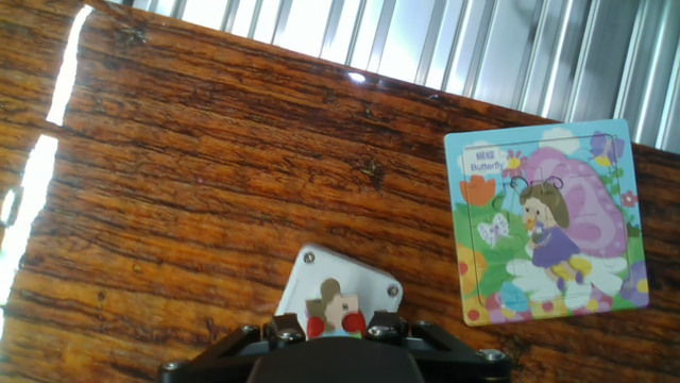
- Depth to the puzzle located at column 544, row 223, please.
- Around 378 mm.
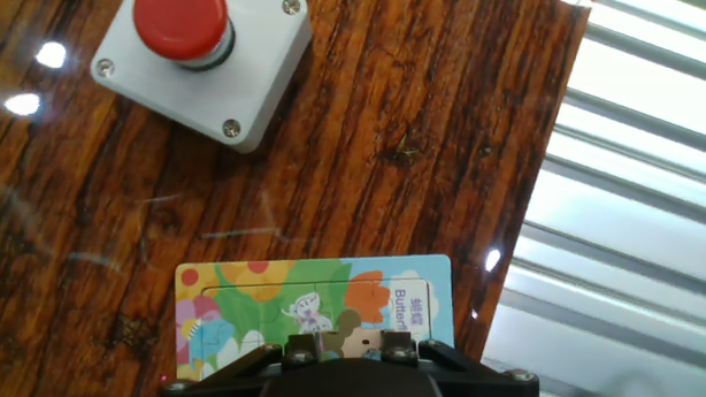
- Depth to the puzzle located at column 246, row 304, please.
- Around 280 mm.
